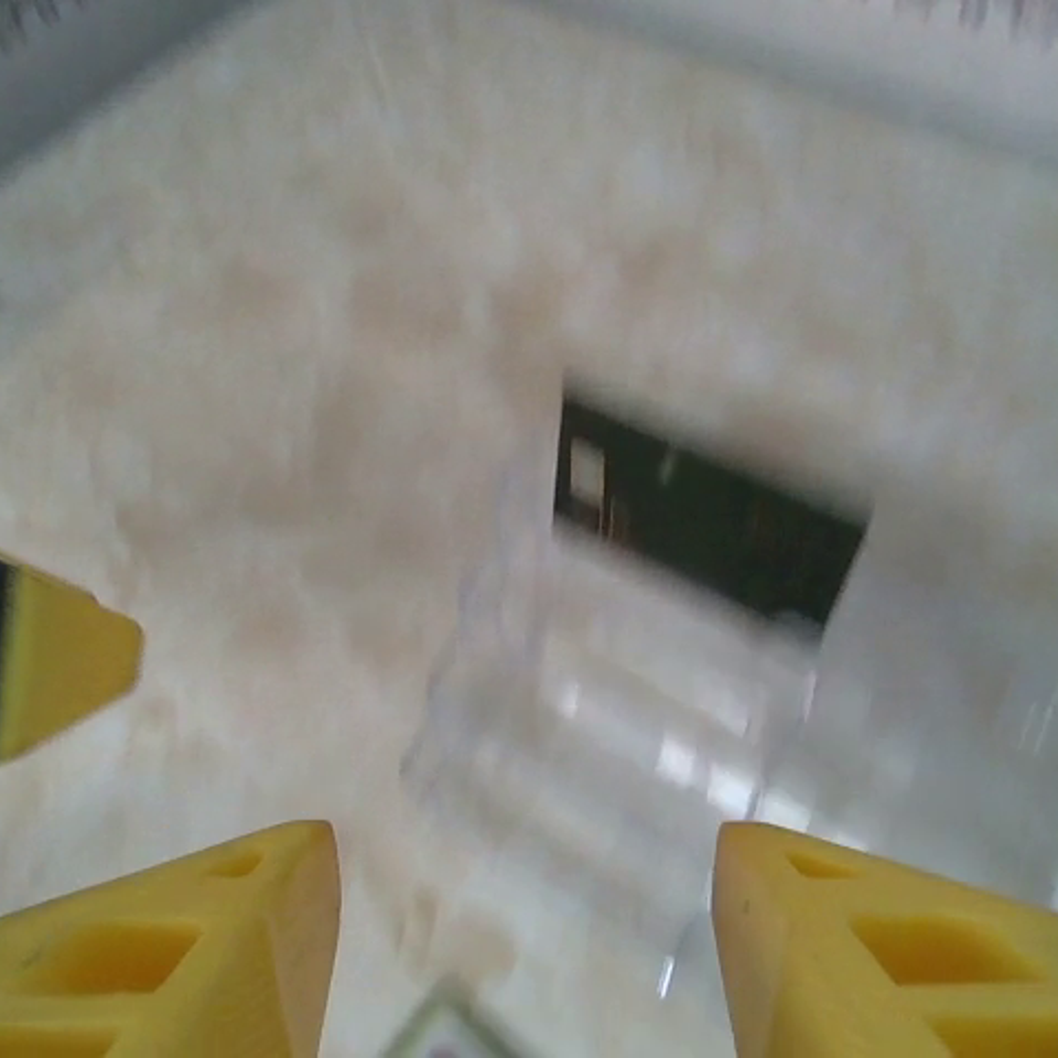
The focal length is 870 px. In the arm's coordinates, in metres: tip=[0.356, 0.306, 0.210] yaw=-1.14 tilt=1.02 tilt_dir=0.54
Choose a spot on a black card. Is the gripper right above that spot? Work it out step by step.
Black card: pixel (710, 532)
Where the gripper would land: (633, 1004)
Gap right in the picture ≈ 0.033 m
Gap up in the picture ≈ 0.103 m
Picture right, in the arm's axes = (cos(yaw), sin(yaw)) = (cos(-1.14), sin(-1.14)) = (0.418, -0.909)
Picture up, in the arm's axes = (-sin(yaw), cos(yaw)) = (0.909, 0.418)
Move = gap right × picture right + gap up × picture up = 0.033 × (0.418, -0.909) + 0.103 × (0.909, 0.418) = (0.107, 0.013) m
Goal = tip + move = (0.356, 0.306) + (0.107, 0.013) = (0.463, 0.319) m
Distance to move = √(0.107² + 0.013²) = 0.108 m
Lined up (within 0.02 m)? 0.108 ≥ 0.02, so no
